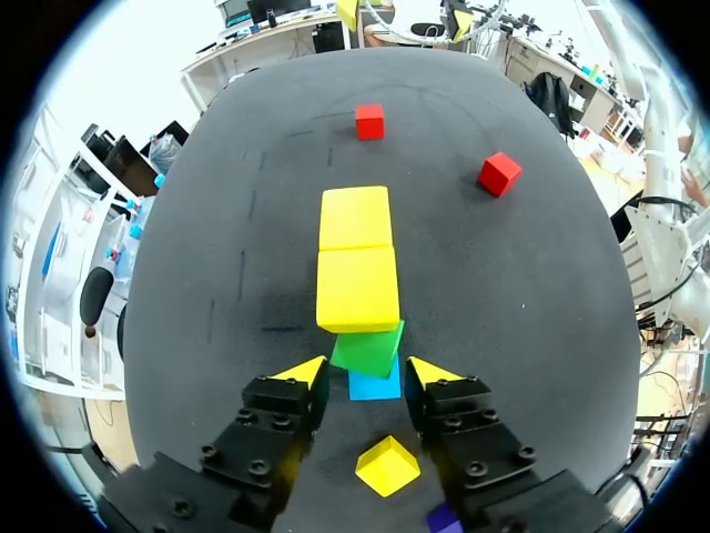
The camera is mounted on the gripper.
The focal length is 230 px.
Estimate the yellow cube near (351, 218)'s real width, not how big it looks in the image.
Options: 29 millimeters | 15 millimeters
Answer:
29 millimeters
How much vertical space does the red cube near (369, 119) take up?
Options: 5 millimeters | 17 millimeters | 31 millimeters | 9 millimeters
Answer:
31 millimeters
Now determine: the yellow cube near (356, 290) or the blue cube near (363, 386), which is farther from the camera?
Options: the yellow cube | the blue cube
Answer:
the blue cube
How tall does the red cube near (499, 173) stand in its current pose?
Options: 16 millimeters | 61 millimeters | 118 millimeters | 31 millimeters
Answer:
31 millimeters
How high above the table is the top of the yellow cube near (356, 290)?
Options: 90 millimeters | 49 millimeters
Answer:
90 millimeters
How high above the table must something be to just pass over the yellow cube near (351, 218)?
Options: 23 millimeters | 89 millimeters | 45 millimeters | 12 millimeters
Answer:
89 millimeters
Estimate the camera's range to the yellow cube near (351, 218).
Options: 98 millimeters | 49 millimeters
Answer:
98 millimeters
